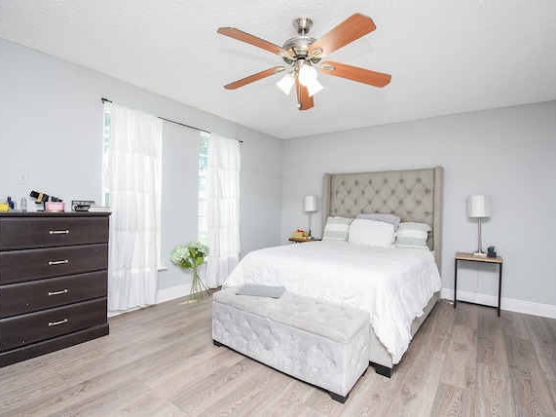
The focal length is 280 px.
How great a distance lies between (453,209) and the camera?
3.83 m

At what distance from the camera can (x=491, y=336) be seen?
2699 mm

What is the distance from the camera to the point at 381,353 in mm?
2027

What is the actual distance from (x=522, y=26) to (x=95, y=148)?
3.80 metres

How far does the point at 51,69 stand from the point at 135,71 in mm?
703

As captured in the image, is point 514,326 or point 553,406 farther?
point 514,326

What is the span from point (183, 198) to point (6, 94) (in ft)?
6.23

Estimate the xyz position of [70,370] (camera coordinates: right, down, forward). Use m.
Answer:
(-1.50, 1.18, 2.08)

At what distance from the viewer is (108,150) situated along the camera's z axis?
301cm

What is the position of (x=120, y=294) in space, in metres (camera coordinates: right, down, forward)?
(-1.70, 0.93, 3.09)

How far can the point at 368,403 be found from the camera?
1.75 meters

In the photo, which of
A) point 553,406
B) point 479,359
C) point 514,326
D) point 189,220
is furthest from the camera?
point 189,220

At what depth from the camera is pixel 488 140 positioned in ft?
11.8

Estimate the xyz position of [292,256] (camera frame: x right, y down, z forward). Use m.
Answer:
(0.14, 0.46, 2.72)

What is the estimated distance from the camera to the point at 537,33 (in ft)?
6.75

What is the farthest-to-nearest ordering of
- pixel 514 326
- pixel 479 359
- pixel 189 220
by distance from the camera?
pixel 189 220, pixel 514 326, pixel 479 359

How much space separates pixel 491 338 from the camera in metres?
2.66

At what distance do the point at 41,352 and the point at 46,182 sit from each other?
143 cm

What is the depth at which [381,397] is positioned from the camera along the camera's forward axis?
5.96ft

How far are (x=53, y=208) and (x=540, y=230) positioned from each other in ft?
16.8

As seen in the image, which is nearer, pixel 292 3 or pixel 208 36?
pixel 292 3

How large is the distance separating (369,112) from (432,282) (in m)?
2.30

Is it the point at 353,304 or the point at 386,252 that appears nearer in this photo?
the point at 353,304
